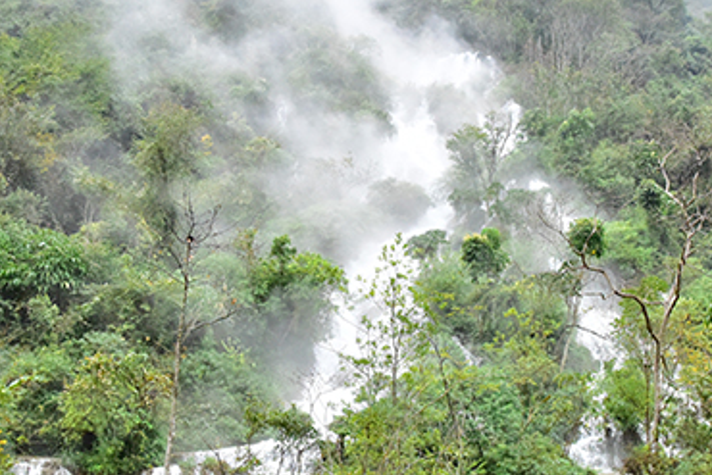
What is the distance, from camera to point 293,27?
47049 millimetres

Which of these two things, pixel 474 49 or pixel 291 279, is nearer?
pixel 291 279

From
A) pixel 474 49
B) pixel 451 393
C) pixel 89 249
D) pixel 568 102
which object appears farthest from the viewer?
pixel 474 49

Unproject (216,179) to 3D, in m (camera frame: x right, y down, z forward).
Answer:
(-4.97, -2.03, 30.72)

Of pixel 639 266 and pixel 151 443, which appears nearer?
pixel 151 443

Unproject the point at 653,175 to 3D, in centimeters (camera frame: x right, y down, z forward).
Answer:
(1152, -238, 3132)

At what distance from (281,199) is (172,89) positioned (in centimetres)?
709

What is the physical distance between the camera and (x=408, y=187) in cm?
3531

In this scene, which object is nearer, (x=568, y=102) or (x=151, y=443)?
(x=151, y=443)

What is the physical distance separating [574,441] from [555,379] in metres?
2.51

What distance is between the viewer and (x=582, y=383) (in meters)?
16.5

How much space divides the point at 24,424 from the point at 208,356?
15.4 ft

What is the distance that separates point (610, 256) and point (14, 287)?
1819cm

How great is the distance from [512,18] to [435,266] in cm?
2747

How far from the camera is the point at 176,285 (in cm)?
2190

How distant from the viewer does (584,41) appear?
44574 millimetres

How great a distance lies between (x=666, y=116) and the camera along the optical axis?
34.5 metres

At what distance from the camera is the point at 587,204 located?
106 ft

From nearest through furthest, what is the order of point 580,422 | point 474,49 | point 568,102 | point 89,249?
point 580,422, point 89,249, point 568,102, point 474,49

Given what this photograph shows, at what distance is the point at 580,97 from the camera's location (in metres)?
39.0

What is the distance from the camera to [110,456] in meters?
17.4

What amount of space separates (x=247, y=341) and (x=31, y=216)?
26.6 feet

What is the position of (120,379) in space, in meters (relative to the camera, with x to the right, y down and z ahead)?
(-4.92, 3.02, 17.68)
